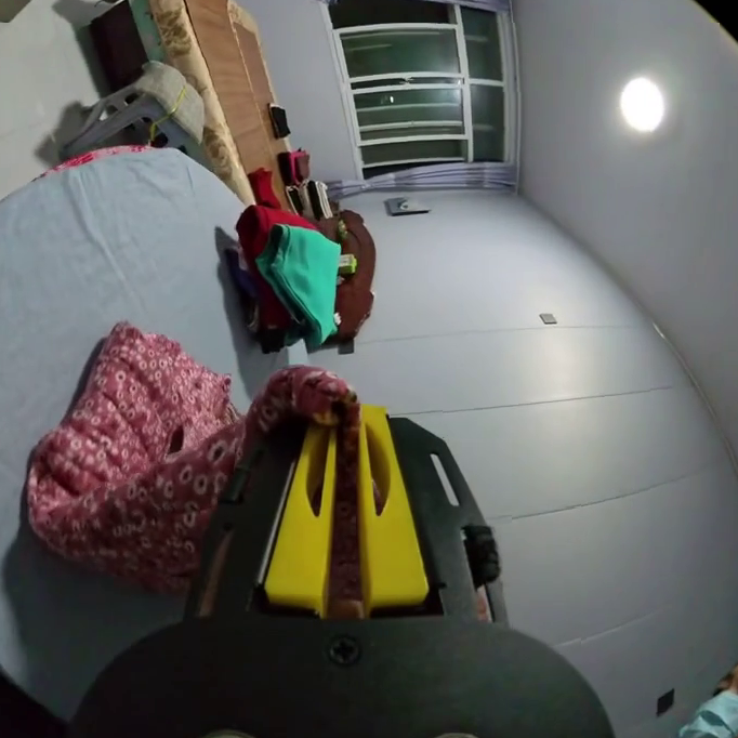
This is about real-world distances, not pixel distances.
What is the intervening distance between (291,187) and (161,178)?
2.290 m

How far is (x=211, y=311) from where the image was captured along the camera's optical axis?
624 millimetres

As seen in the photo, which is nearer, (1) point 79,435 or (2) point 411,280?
(1) point 79,435

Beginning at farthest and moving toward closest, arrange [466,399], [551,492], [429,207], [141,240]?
[429,207] > [466,399] > [551,492] > [141,240]

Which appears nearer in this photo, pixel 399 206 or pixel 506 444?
pixel 506 444

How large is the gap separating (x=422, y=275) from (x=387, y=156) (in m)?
2.406

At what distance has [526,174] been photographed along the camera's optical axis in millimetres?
3522

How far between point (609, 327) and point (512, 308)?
0.800 metres

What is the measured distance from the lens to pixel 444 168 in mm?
3670

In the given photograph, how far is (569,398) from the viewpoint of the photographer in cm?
157.2

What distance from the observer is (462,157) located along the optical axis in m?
3.699

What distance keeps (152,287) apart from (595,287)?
3050 millimetres

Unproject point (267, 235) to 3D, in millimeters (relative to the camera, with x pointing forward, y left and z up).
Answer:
(707, 243, 340)

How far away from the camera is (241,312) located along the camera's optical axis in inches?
30.49

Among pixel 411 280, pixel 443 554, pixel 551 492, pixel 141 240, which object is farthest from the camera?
pixel 411 280

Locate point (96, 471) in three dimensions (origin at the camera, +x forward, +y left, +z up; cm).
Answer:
(20.9, 26.3, -8.9)

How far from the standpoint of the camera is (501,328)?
2004mm

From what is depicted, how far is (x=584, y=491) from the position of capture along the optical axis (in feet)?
3.984

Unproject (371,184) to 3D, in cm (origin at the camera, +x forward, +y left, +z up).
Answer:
(380.6, -7.6, 250.8)

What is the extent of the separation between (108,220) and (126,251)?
5.9 centimetres

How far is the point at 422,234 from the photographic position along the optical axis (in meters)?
3.043

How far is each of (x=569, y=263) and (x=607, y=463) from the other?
81.08 inches

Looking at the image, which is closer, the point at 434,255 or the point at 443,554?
the point at 443,554
